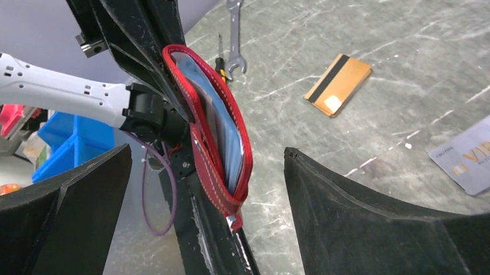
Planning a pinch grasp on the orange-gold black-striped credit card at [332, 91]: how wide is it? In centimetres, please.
My estimate is 5.4 centimeters.
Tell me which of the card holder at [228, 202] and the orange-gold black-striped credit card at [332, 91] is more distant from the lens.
The farther one is the orange-gold black-striped credit card.
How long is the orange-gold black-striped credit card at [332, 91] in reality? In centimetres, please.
Roughly 9.0 centimeters at its longest.
